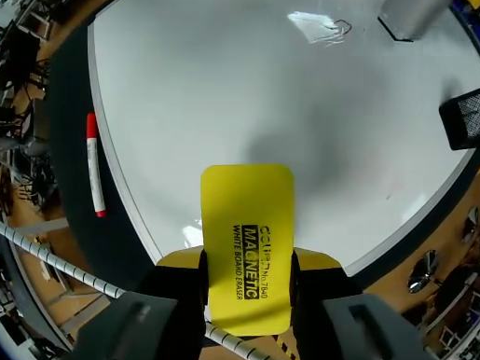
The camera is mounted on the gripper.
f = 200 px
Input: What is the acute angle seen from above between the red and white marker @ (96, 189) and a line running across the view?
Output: 79°
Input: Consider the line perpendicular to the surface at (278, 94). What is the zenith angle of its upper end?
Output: 0°
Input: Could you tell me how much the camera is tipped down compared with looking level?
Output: 84°
